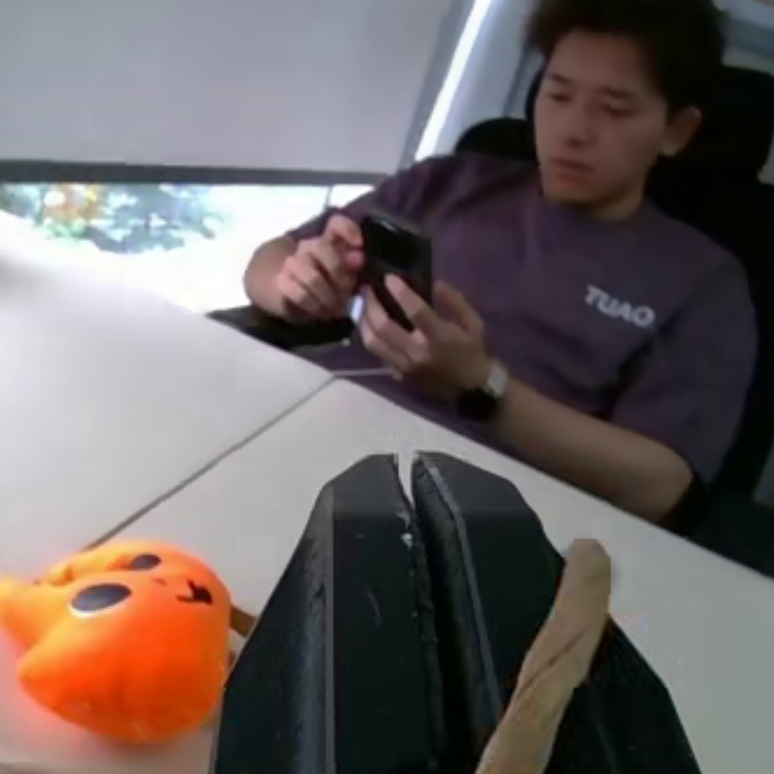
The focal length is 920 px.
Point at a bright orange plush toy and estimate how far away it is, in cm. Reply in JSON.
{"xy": [122, 625], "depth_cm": 29.0}
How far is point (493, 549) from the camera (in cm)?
7.1
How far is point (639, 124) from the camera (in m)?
1.026
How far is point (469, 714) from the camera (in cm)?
6.1
